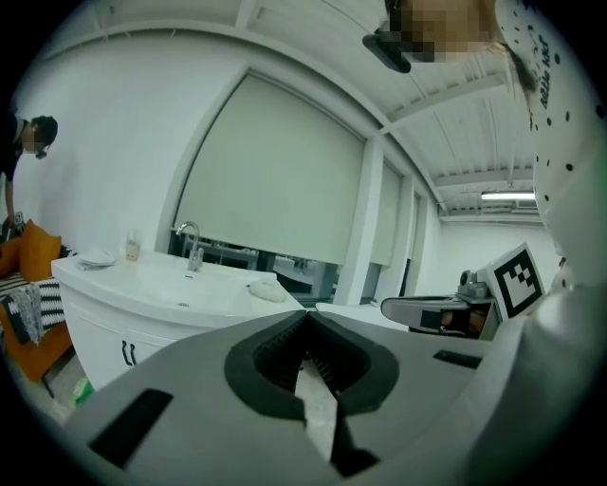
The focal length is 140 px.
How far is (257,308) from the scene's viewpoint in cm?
51.1

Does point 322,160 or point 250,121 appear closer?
point 250,121

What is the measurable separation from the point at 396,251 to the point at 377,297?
2.640 ft

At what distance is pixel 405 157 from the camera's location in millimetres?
1799

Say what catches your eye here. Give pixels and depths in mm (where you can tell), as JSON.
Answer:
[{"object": "black handle", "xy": [123, 351]}, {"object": "faucet", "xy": [195, 251], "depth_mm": 641}]

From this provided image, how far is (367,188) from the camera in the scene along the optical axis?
145.5 cm

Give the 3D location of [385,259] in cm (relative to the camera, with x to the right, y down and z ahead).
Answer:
(119.8, 27.8, 193.1)

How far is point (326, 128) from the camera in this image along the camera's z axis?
128.5 cm

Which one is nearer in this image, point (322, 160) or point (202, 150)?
point (202, 150)

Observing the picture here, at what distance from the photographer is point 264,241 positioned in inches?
42.73

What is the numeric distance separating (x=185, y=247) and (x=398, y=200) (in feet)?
9.67

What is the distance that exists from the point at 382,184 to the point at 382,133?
0.70m

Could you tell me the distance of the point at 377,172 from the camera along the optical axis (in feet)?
4.88

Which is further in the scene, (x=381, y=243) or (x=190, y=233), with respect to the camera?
(x=381, y=243)

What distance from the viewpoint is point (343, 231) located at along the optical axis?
4.841 feet

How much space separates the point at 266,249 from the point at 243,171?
62.1 cm

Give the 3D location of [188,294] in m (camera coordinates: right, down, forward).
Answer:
(-0.462, 0.215, 0.458)

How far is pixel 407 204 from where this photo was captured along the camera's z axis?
77.72 inches
